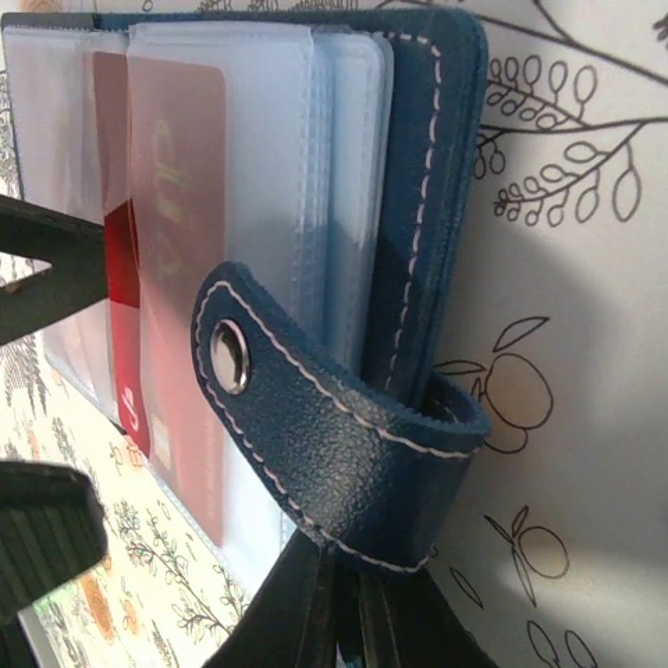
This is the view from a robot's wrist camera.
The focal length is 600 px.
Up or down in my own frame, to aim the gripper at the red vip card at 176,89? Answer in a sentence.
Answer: To aim directly at the red vip card at 176,89, the end effector must shift, in its own frame, up.
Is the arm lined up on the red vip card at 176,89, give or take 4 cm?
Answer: no
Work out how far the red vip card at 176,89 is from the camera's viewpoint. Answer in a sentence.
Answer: In this image, the depth of the red vip card at 176,89 is roughly 9.1 cm.
